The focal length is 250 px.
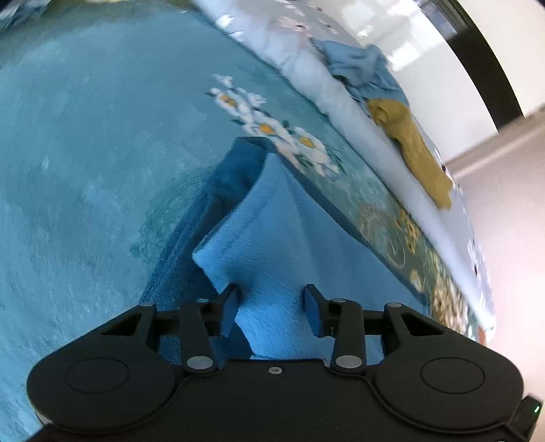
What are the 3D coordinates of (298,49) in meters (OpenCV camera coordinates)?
(0.039, -0.328, 0.385)

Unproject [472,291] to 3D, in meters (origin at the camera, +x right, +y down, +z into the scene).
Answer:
(0.645, 0.213, 0.636)

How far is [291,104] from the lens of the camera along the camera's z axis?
395 millimetres

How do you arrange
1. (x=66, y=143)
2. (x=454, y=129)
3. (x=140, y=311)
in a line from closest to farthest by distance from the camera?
1. (x=140, y=311)
2. (x=66, y=143)
3. (x=454, y=129)

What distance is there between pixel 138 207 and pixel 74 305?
3.58 inches

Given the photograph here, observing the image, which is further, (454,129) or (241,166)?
(454,129)

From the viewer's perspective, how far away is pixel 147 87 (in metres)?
0.225

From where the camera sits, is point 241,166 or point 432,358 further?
point 241,166

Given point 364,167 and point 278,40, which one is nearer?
point 278,40

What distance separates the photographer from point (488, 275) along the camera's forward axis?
0.916 m

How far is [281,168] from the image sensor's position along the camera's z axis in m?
0.202

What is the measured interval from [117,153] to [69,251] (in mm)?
93

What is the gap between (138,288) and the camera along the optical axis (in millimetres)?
155

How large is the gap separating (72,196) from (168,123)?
0.124 m

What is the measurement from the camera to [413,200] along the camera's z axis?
503 millimetres

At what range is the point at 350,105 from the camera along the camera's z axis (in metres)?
0.432

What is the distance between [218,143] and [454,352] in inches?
10.56

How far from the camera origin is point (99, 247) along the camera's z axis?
147 millimetres

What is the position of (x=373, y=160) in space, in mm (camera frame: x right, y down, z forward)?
(193, -132, 470)

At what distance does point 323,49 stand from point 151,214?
45.4 centimetres

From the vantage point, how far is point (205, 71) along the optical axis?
0.976 ft

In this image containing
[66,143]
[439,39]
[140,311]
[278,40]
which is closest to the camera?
[140,311]

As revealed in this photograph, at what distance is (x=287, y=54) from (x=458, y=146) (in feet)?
5.813
